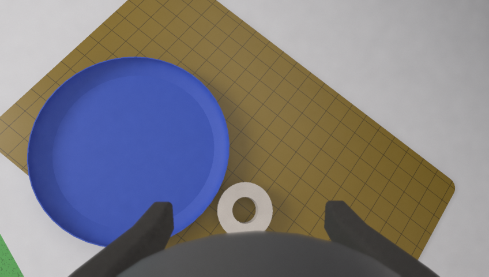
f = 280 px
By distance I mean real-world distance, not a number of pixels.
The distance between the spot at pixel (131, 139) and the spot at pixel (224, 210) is 5.9 inches.
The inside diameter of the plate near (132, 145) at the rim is 9.2 inches.
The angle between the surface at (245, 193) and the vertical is 90 deg.
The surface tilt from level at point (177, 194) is 0 deg.
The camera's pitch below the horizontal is 76 deg.
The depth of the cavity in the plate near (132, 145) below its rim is 0.6 inches.
